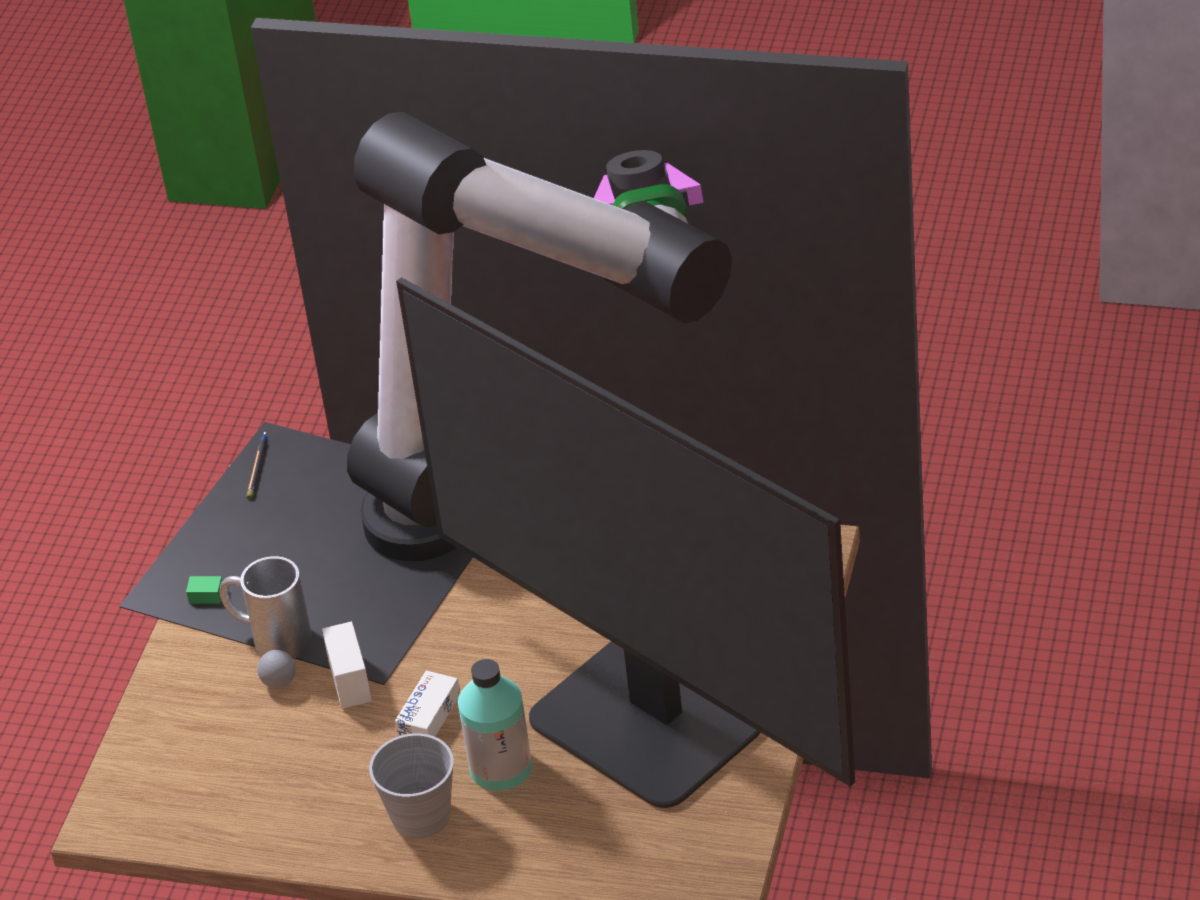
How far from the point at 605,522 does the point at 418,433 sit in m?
0.40

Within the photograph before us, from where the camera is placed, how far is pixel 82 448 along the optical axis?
5296 mm

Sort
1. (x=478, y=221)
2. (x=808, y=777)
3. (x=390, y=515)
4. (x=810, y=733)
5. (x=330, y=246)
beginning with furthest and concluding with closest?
(x=808, y=777) > (x=330, y=246) > (x=390, y=515) > (x=478, y=221) > (x=810, y=733)

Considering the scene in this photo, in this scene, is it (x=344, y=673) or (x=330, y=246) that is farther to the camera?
(x=330, y=246)

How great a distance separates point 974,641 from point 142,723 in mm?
1496

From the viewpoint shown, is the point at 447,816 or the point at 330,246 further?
the point at 330,246

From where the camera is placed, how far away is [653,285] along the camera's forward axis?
3.67 m

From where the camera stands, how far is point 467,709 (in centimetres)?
355.5

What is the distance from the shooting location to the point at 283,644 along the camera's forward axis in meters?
3.77

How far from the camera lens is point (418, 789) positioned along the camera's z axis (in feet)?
11.86

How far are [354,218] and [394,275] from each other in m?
0.49

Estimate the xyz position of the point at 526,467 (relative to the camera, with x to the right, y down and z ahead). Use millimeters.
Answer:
(-77, 18, 3538)

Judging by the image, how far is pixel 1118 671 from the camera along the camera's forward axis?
474.3 cm

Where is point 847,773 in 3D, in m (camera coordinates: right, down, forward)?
(0.251, 0.328, 3.421)

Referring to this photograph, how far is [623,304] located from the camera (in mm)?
4169

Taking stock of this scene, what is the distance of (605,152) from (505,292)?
0.907 ft

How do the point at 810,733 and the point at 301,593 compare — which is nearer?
the point at 810,733

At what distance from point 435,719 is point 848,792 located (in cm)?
109.4

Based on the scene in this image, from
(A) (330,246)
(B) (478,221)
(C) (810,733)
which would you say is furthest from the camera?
(A) (330,246)

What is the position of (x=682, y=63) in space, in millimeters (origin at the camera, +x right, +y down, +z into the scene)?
(95, -447, 3896)

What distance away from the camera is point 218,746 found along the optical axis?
3.70 meters

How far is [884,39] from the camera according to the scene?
19.407 ft

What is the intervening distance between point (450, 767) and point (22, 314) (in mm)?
2242
